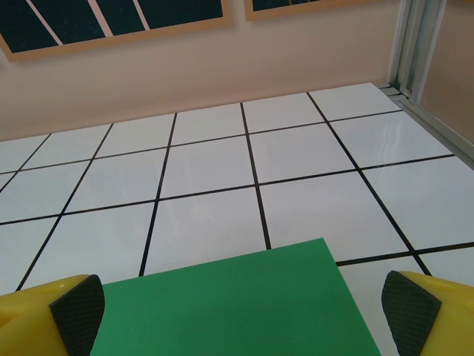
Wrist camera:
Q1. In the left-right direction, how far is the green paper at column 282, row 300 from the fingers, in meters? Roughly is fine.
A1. right by 0.03

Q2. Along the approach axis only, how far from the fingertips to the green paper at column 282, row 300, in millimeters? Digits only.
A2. 69

